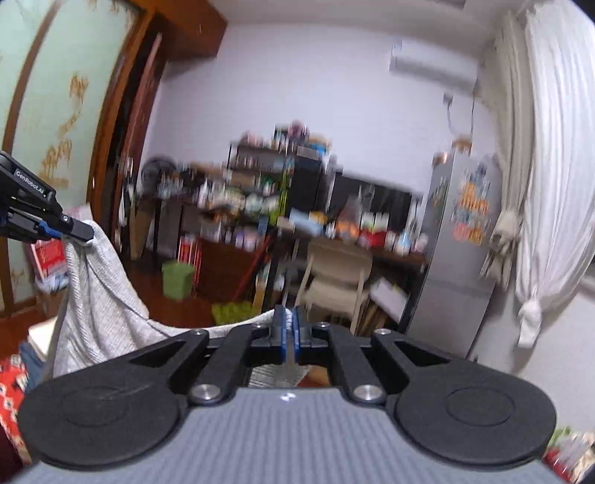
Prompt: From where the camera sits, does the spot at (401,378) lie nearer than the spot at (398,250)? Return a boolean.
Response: true

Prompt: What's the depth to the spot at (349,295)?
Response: 1.58 m

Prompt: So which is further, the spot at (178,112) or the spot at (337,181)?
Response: the spot at (178,112)

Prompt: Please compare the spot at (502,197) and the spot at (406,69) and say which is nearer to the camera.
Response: the spot at (502,197)

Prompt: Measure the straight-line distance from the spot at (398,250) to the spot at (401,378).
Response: 1.80 m

